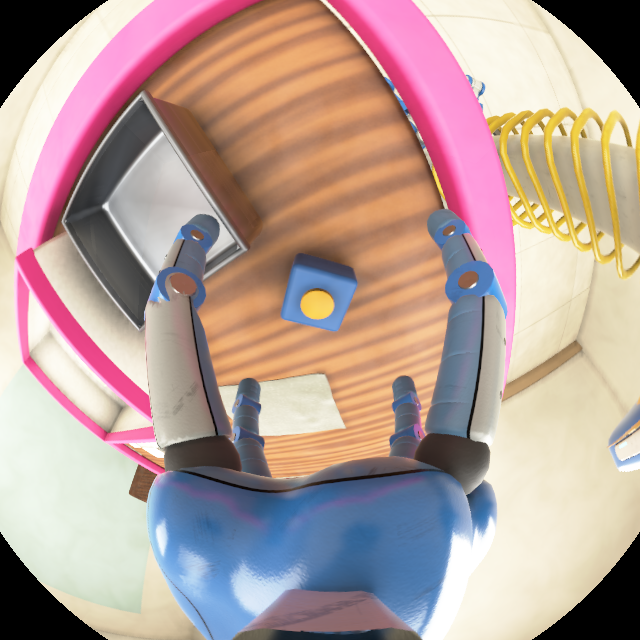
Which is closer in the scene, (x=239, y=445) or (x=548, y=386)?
(x=239, y=445)

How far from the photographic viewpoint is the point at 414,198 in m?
0.137

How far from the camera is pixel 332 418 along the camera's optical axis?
290 mm

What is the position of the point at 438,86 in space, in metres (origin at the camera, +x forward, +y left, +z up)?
(0.067, -0.065, 0.128)

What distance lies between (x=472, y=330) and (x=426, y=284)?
0.461 ft

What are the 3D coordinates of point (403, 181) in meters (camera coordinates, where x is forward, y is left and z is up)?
(0.131, -0.057, 0.094)

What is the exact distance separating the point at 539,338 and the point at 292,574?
2.005m

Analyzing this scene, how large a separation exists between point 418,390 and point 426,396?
0.023m

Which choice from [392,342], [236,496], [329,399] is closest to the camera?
[236,496]

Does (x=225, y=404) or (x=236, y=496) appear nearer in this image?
(x=236, y=496)

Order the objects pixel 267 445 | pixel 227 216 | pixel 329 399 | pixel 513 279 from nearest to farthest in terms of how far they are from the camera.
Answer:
pixel 227 216 < pixel 513 279 < pixel 329 399 < pixel 267 445

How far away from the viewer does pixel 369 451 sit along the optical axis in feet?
1.205

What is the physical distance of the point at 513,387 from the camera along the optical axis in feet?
4.568

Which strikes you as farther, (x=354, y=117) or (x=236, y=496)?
(x=354, y=117)

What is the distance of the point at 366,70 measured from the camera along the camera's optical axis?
0.084 metres

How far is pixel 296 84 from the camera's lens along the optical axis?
9.2cm

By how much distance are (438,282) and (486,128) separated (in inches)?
5.03

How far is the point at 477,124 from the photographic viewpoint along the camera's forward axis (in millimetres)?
77

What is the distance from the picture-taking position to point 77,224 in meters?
0.097

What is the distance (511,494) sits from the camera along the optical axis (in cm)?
85.3

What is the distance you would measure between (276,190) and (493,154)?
0.145 metres

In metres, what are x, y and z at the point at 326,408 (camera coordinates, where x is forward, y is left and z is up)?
(0.274, -0.008, -0.110)

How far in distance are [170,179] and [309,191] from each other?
0.105 metres
